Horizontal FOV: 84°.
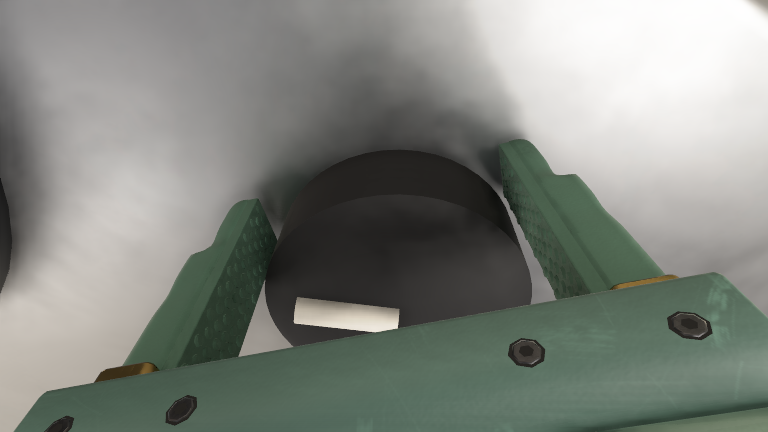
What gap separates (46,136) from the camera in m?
0.147

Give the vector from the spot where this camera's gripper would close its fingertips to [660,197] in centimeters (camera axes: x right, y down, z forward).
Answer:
(10.0, 0.1, 0.1)

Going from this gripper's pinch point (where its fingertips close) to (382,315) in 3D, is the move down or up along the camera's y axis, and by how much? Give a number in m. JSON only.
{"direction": "down", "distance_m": 0.039}

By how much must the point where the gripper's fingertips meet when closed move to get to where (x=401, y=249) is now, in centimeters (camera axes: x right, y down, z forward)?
(0.6, 1.7, -2.8)

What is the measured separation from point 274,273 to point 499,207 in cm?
7.6

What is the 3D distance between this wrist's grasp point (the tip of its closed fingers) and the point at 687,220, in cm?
11.4

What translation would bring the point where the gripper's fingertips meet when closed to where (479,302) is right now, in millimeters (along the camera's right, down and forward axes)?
(31, 35, -17)

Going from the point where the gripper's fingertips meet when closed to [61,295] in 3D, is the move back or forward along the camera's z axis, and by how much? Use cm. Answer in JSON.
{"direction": "forward", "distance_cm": 3.9}

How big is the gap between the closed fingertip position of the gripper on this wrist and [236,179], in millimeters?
52

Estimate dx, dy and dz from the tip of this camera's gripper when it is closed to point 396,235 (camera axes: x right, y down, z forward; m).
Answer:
(0.005, 0.013, -0.031)

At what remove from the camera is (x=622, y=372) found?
5.2 cm

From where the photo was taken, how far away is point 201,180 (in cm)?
15.5

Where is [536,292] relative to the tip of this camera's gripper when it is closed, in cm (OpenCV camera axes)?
(6.6, 4.0, 3.0)

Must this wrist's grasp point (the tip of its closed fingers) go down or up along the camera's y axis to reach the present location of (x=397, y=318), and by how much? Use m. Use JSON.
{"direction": "down", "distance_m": 0.040}

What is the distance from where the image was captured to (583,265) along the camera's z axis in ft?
0.284

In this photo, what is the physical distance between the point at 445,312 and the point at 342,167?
0.058 meters

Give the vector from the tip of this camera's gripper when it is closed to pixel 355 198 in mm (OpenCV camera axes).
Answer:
(-7, 2, -30)

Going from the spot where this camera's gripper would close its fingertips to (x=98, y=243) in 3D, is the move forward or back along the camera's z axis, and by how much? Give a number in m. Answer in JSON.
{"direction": "forward", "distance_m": 0.021}

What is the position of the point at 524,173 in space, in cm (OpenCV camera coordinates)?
(4.0, -1.2, 12.2)

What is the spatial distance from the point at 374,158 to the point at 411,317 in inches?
2.11
